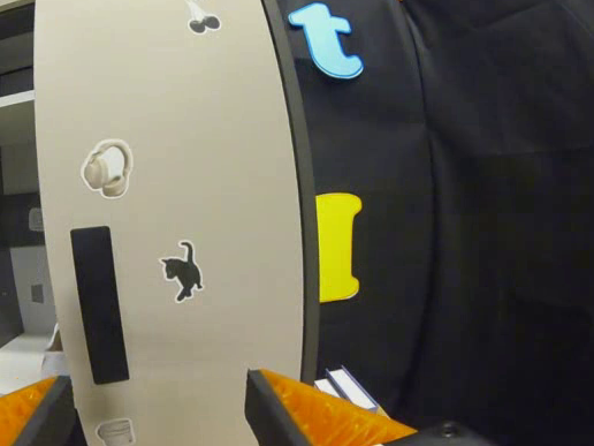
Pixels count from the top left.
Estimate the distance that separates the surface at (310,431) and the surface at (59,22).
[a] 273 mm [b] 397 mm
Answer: b
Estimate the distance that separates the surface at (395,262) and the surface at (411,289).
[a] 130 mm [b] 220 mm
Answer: a
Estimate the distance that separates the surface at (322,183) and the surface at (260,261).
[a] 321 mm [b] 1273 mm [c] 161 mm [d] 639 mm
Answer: d
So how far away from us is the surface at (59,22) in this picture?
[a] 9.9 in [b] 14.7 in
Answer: a
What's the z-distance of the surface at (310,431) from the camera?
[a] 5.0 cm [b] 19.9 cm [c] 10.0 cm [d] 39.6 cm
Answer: c
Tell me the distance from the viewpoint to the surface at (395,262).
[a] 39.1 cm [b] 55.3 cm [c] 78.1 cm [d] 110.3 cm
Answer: d
